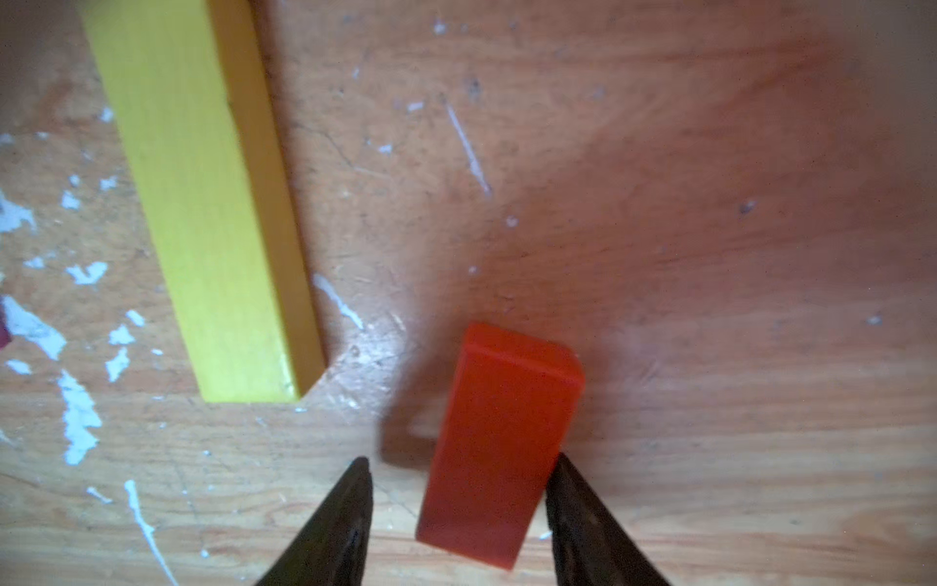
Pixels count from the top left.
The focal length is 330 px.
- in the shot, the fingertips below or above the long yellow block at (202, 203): Below.
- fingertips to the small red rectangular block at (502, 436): 0.010 m to the right, 0.021 m up, 0.005 m back.
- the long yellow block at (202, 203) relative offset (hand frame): 0.061 m to the left, 0.070 m up, 0.013 m forward.
